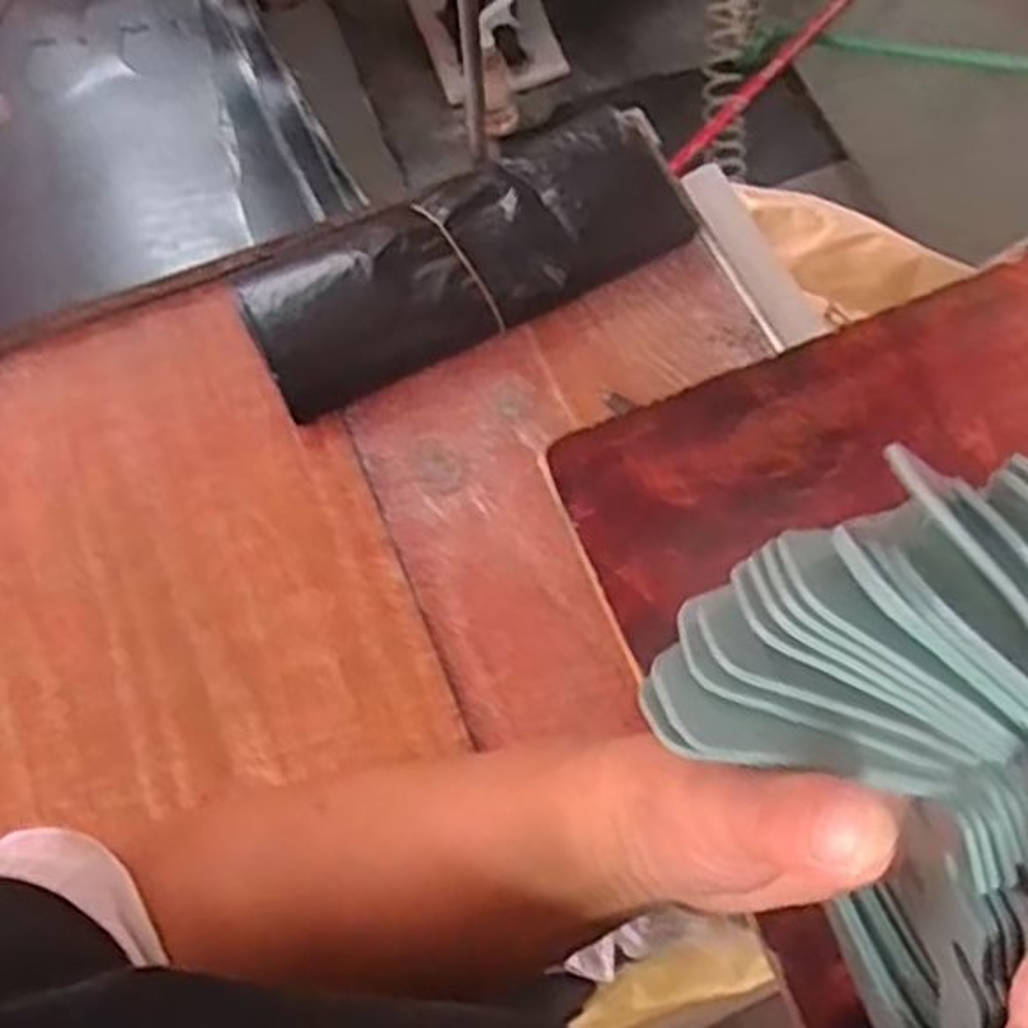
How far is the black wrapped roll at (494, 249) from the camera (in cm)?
75.2
